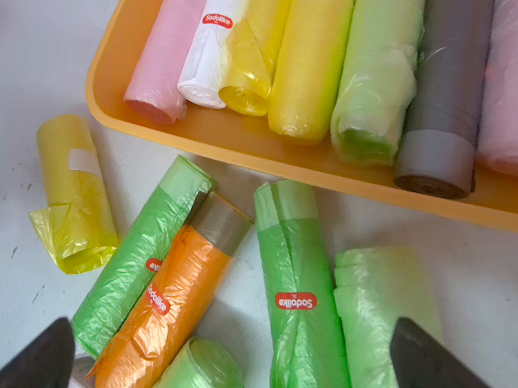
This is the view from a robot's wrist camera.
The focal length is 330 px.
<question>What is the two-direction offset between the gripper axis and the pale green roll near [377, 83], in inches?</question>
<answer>Right: 3.7 inches; up: 1.1 inches.</answer>
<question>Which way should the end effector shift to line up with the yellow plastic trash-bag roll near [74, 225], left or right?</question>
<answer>Left.</answer>
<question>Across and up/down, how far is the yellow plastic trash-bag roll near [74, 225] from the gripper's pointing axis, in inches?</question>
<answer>Left: 5.1 inches; down: 3.4 inches.</answer>
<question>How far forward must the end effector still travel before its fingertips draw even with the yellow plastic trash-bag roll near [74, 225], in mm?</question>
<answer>152 millimetres.</answer>
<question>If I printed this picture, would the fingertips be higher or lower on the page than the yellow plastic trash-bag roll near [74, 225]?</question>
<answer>Lower.</answer>
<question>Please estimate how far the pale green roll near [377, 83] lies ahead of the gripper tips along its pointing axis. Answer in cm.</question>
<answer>14.7 centimetres.</answer>
